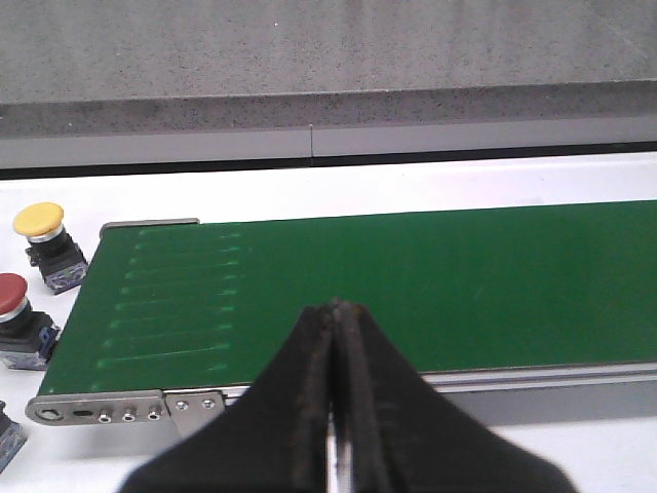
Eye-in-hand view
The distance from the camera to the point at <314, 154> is 58.6 centimeters.
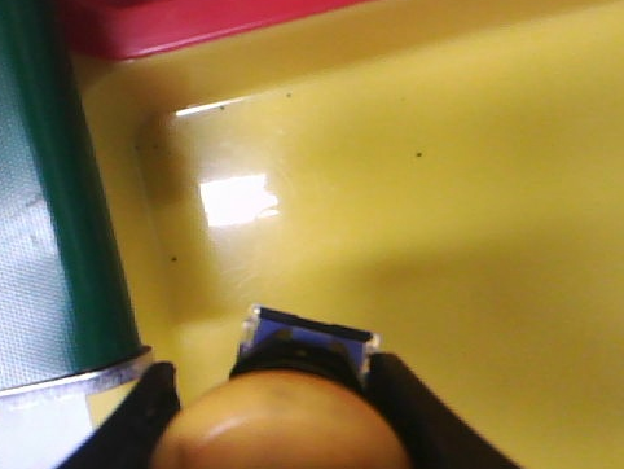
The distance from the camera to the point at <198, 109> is 21.0 centimeters.
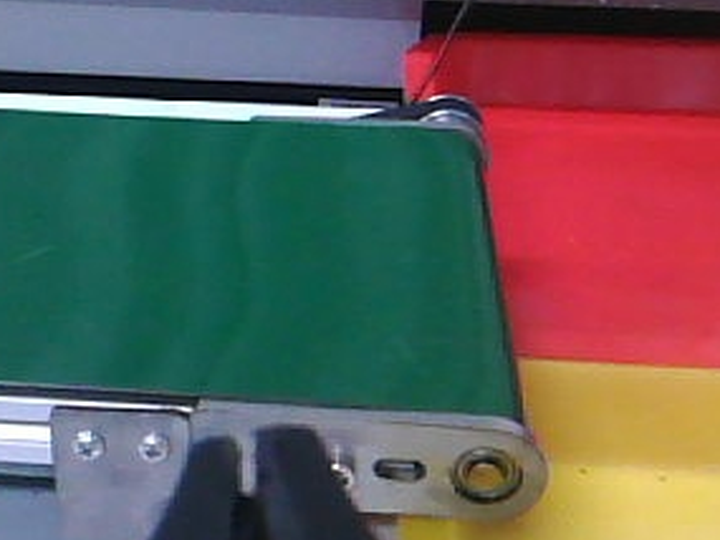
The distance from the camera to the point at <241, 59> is 59.3 centimeters.
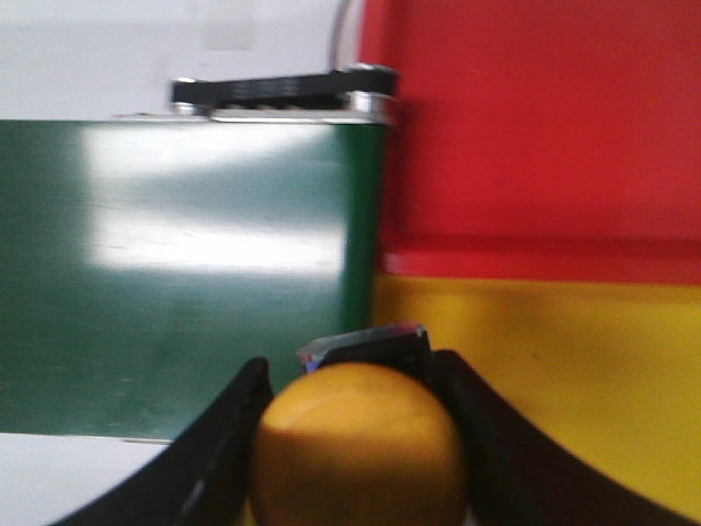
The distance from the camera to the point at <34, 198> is 25.2 centimeters.
